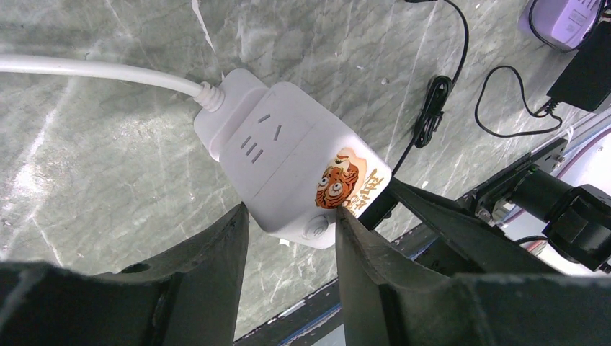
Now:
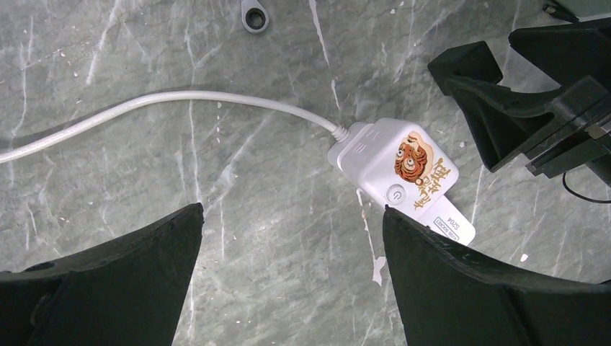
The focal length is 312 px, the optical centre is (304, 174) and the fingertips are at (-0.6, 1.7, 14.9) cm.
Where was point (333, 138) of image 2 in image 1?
[200, 105]
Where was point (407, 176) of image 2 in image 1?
[331, 203]
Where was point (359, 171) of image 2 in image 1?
[257, 200]
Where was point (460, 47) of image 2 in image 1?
out of view
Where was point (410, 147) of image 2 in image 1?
[338, 169]
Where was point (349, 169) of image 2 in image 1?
[236, 180]
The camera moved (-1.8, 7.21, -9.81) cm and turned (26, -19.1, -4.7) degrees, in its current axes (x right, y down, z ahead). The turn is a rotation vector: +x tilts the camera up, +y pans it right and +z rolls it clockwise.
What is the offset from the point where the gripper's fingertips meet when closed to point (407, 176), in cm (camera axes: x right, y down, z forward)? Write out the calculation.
Same point in image 1: (331, 203)
Lens distortion: small
Corrected for the turn = (331, 203) rotated by (-26, 19.1, 4.7) degrees = (450, 385)
Shift in y = 385 - 176 = 209 px
Pixels from centre = 385 - 174 = 211 px
Depth = (focal length × move down - pixels from centre × move ahead) / shift = (312 × 7.21 - 211 × (-9.81)) / 209 = (2249.52 - (-2069.91)) / 209 = 4319.43 / 209 = 20.7 cm
Right of the camera = (x - centre x) × depth / focal length = (407 - 304) × 20.7 / 312 = 6.8 cm
Down from the camera = (y - centre y) × depth / focal length = (176 - 174) × 20.7 / 312 = 0.1 cm
Offset = (right, down, depth) - fingertips = (6.8, 0.1, 20.7) - (-0.6, 1.7, 14.9) = (7.4, -1.6, 5.8) cm
If I closed now, would that point be between the fingertips? no
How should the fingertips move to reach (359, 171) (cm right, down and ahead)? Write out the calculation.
Same point in image 1: (257, 200)
Lens distortion: small
Corrected for the turn = (257, 200) rotated by (-26, 19.1, 4.7) degrees = (356, 361)
Shift in y = 361 - 171 = 190 px
Pixels from centre = 361 - 174 = 187 px
Depth = (focal length × move down - pixels from centre × move ahead) / shift = (312 × 7.21 - 187 × (-9.81)) / 190 = (2249.52 - (-1834.47)) / 190 = 4083.99 / 190 = 21.5 cm
Right of the camera = (x - centre x) × depth / focal length = (359 - 304) × 21.5 / 312 = 3.8 cm
Down from the camera = (y - centre y) × depth / focal length = (171 - 174) × 21.5 / 312 = -0.2 cm
Offset = (right, down, depth) - fingertips = (3.8, -0.2, 21.5) - (-0.6, 1.7, 14.9) = (4.4, -1.9, 6.6) cm
If I closed now, would that point be between the fingertips? no
